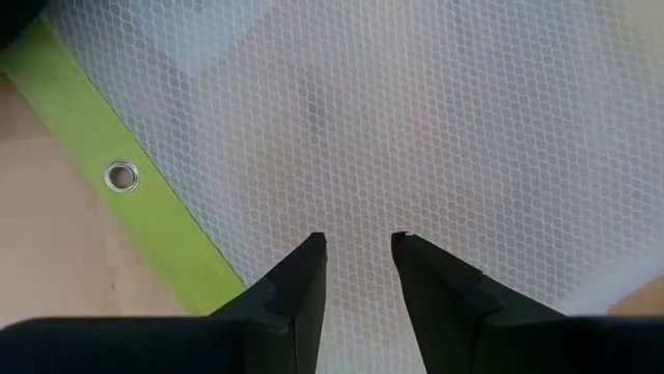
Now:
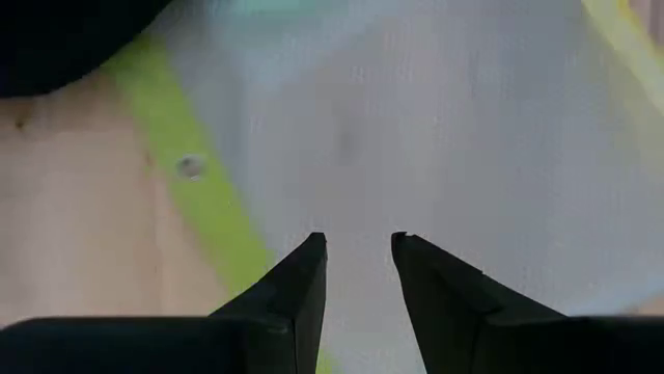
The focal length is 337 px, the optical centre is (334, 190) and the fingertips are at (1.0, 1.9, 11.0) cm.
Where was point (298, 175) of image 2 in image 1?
[255, 171]
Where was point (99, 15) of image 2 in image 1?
out of view
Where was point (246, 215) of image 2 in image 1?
[197, 224]
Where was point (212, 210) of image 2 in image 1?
[155, 223]
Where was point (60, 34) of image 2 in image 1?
out of view
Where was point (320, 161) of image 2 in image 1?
[280, 153]
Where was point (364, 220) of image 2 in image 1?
[347, 220]
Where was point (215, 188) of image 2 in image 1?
[156, 197]
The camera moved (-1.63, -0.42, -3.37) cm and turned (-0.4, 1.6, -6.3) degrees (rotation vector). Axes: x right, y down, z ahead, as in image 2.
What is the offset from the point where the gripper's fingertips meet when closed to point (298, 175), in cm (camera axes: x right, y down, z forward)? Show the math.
Same point in image 1: (255, 171)
Lens distortion: small
Without the rotation = (255, 171) rotated by (0.4, -1.6, 6.3) degrees = (248, 159)
Parallax in x = 248 - 298 = -50 px
Pixels from centre = 248 - 334 = -86 px
Depth = (focal length * move right - pixels from centre * move ahead) / parallax = (337 * (-1.63) - (-86) * (-3.37)) / (-50) = (-549.31 - 289.82) / (-50) = -839.13 / (-50) = 16.8 cm
Right of the camera = (x - centre x) * depth / focal length = (298 - 334) * 16.8 / 337 = -1.8 cm
Down from the camera = (y - centre y) * depth / focal length = (175 - 190) * 16.8 / 337 = -0.7 cm
From the fingertips = (right, down, depth) - fingertips = (-1.8, -0.7, 16.8) - (1.0, 1.9, 11.0) = (-2.8, -2.6, 5.8) cm
Between the fingers? no
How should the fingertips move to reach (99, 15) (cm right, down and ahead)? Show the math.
Same point in image 1: out of view, so can't triangulate
Estimated depth: about 14.9 cm
Right of the camera: about -10.6 cm
Down from the camera: about -7.9 cm
From the fingertips = (right, down, depth) - fingertips = (-10.6, -7.9, 14.9) - (1.0, 1.9, 11.0) = (-11.6, -9.8, 3.9) cm
Between the fingers? no
